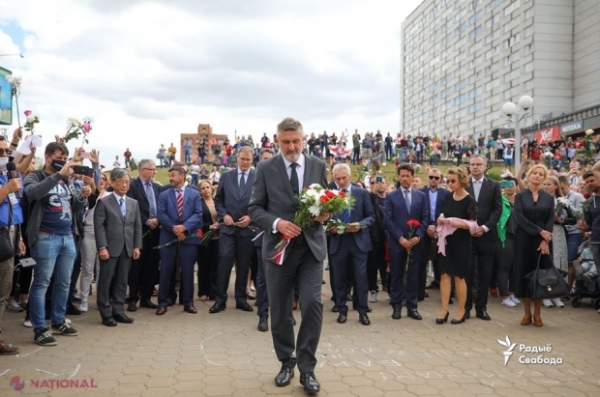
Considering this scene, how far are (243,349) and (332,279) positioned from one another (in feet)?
8.94

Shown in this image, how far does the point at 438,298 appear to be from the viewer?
9180mm

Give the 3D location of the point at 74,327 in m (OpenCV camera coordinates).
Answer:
(-2.98, 1.71, 6.82)

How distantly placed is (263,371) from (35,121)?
180 inches

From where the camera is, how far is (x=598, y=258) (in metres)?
7.64

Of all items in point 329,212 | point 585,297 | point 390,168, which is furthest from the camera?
point 390,168

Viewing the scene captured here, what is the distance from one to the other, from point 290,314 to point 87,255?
445 cm

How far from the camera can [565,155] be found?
96.9 ft

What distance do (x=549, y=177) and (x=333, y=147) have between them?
2484cm

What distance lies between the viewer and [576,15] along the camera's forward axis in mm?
60656

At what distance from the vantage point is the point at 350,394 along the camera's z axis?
4449 mm

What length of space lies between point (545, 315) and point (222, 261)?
4.97 m

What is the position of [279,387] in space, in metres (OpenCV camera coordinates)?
(-0.18, 1.69, 4.61)

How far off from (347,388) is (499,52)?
73.4 metres

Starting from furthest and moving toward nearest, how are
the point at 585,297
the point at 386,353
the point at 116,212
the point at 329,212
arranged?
the point at 585,297 → the point at 116,212 → the point at 386,353 → the point at 329,212

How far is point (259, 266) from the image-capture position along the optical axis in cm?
749

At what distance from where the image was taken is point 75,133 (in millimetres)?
7074

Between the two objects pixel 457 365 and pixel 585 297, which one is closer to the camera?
pixel 457 365

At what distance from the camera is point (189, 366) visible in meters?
5.21

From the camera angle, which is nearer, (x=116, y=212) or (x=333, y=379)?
(x=333, y=379)

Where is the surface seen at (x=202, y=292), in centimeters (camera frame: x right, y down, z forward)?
(-170, 164, 905)

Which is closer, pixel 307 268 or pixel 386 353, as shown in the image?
pixel 307 268

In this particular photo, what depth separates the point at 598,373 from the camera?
5.09 meters
